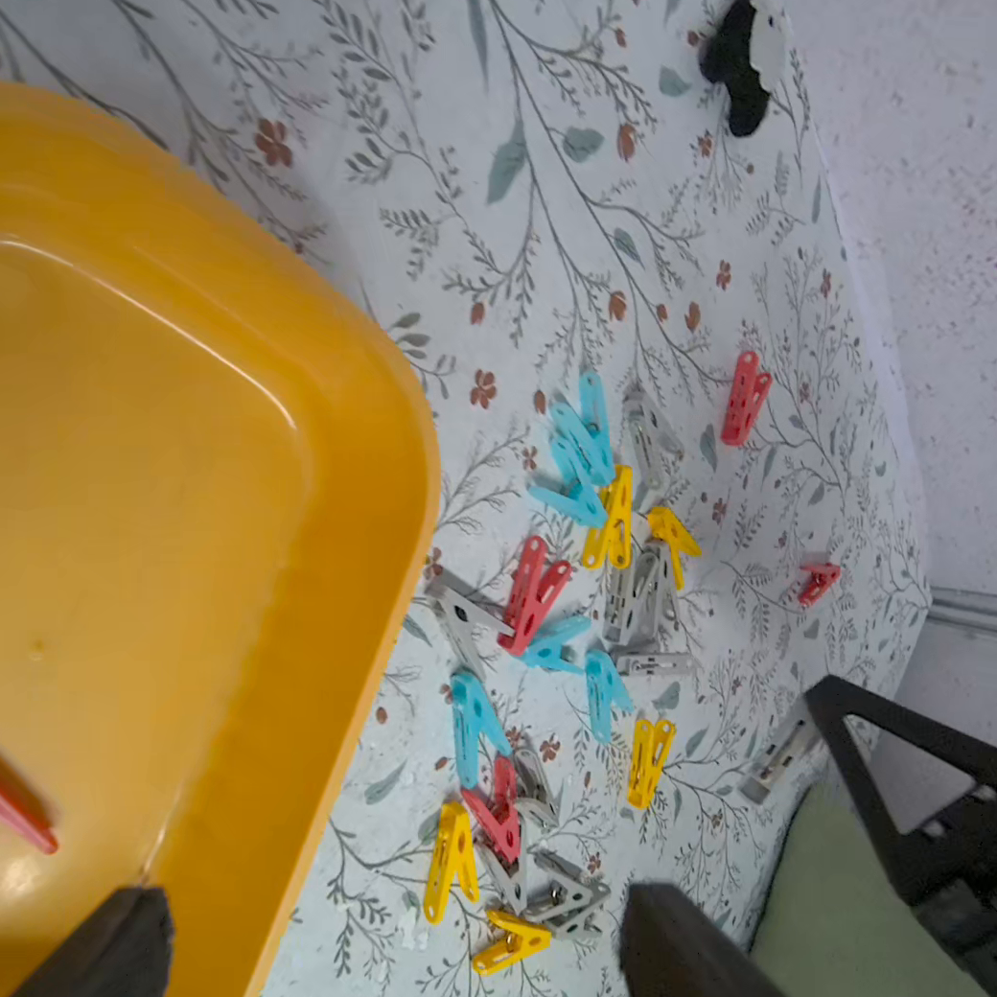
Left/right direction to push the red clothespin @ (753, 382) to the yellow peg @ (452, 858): left.
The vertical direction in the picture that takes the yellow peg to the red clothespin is up.
